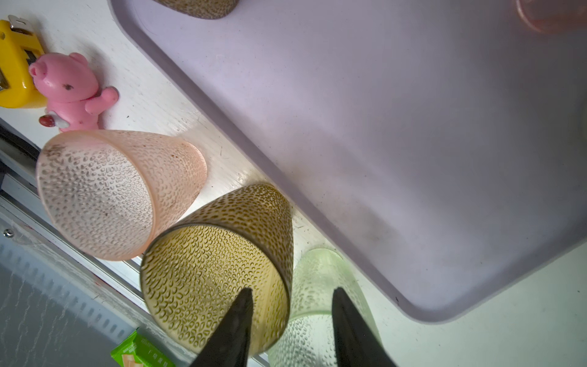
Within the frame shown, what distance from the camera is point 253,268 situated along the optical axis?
6.30 inches

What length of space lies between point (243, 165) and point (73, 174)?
10.9 centimetres

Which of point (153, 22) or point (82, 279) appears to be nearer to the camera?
point (153, 22)

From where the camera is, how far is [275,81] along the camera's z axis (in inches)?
6.14

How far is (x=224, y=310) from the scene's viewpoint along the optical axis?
131 millimetres

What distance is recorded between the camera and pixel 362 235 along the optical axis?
0.183 metres

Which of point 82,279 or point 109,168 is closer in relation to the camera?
point 109,168

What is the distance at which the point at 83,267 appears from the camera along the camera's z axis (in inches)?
9.36

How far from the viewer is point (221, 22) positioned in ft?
0.489

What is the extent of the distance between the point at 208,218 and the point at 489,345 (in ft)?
0.950

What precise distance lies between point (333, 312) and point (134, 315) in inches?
10.77

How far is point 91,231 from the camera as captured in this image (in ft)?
0.447

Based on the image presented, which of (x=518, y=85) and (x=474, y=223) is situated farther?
(x=474, y=223)

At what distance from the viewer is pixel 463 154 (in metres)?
0.156

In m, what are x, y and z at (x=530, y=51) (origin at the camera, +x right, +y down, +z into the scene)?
(0.157, -0.079, 0.135)

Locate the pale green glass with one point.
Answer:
(317,286)

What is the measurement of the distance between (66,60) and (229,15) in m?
0.125

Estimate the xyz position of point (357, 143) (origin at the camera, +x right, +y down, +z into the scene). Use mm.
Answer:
(51, -26, 162)
